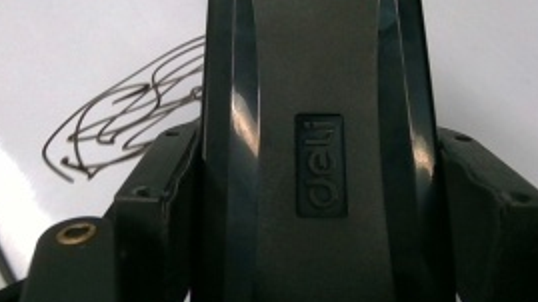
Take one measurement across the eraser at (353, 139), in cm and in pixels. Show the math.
Physical size ≈ 4.4 cm
Endpoints: (203, 139), (435, 139)
Apparent size = 435 − 203 = 232 px
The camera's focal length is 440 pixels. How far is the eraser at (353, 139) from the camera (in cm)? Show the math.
Distance from the camera = focal length × physical size ÷ apparent size = 440 × 4.4 ÷ 232 = 8.3 cm
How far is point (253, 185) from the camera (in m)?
0.078
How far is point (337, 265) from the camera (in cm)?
7.3
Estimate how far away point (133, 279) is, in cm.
6.7
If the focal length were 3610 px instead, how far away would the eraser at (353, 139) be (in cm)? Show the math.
Distance from the camera = focal length × physical size ÷ apparent size = 3610 × 4.4 ÷ 232 = 68.5 cm
